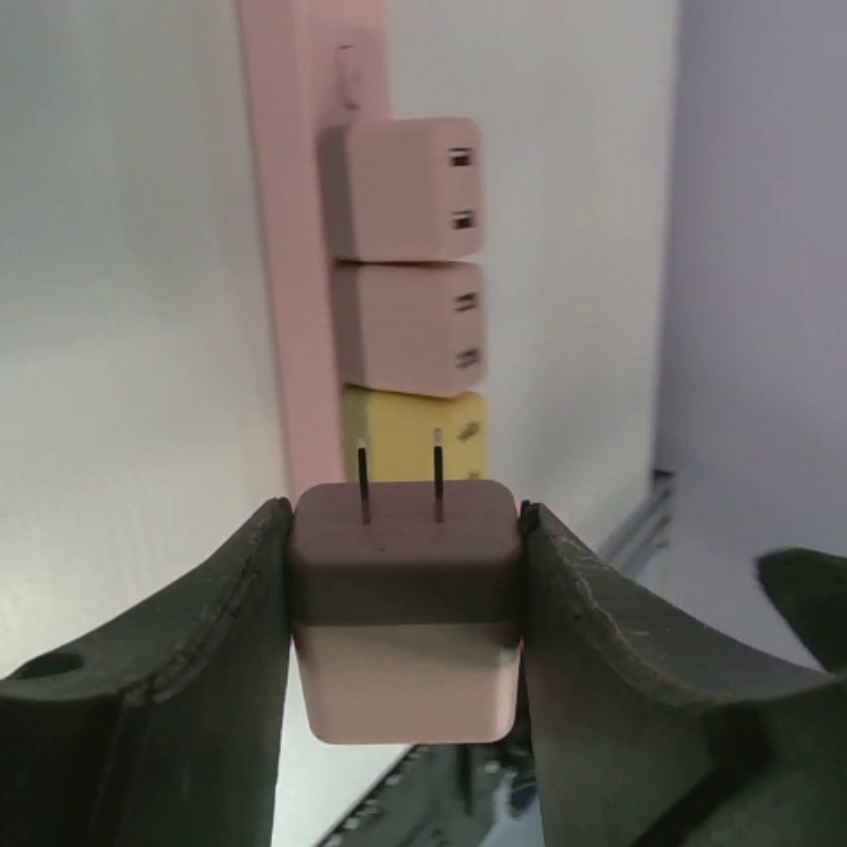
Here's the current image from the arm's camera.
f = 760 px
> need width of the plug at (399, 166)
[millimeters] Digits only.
48
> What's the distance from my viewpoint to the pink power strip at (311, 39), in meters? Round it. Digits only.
0.23
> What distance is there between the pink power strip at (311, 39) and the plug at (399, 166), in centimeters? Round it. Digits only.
5
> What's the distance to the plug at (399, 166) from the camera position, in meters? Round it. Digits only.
0.22
